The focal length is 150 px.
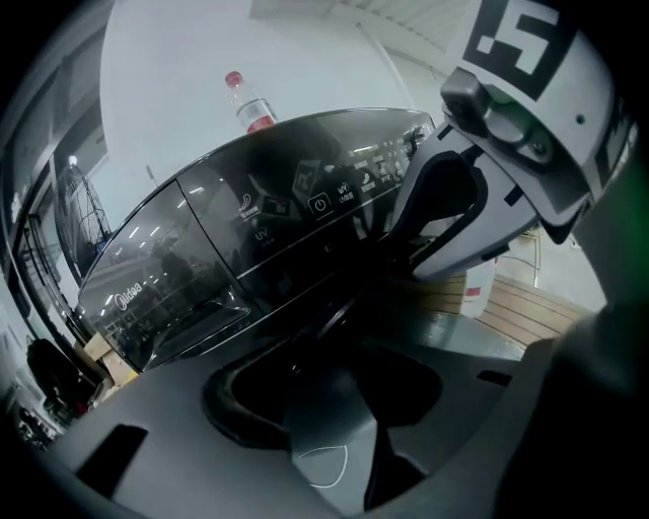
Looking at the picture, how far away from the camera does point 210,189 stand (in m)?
0.095

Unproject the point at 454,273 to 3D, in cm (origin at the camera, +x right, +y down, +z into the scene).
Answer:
(8.5, 0.8, 8.1)

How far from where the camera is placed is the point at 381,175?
142 millimetres

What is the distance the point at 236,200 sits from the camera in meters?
0.104

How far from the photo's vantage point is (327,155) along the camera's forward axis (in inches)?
4.74

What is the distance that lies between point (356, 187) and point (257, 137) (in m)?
0.097

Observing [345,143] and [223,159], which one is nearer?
[223,159]

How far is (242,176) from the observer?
0.101 metres

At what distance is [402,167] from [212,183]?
190mm

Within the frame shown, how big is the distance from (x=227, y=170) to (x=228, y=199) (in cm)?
2.2

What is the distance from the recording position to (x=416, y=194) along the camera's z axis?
0.113 meters

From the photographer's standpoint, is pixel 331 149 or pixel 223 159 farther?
pixel 331 149

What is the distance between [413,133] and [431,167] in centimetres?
11.7

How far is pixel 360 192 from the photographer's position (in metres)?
0.138

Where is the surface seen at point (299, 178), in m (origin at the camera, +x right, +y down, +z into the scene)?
(-0.019, -0.068, 0.117)

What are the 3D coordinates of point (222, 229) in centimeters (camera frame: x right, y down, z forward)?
(-7.8, -2.4, 10.5)

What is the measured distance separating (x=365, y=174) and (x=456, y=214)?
0.097m

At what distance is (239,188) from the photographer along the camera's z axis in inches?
4.04

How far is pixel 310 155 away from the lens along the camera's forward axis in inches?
4.56

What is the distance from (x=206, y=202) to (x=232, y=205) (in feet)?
0.070
